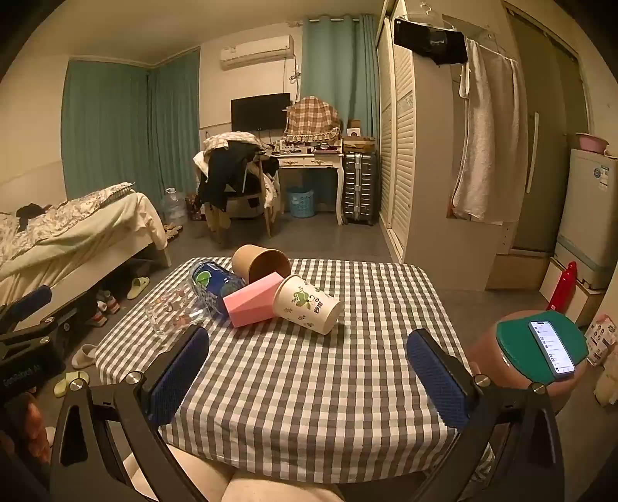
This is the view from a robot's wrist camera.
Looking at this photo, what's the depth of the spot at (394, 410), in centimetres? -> 20.9
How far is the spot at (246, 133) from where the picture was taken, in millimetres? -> 1661
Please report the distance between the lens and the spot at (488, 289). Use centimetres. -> 122.4
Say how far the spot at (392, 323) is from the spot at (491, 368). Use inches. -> 9.6
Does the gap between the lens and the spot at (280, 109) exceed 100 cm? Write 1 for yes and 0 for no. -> 1
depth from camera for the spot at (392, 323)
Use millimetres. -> 338
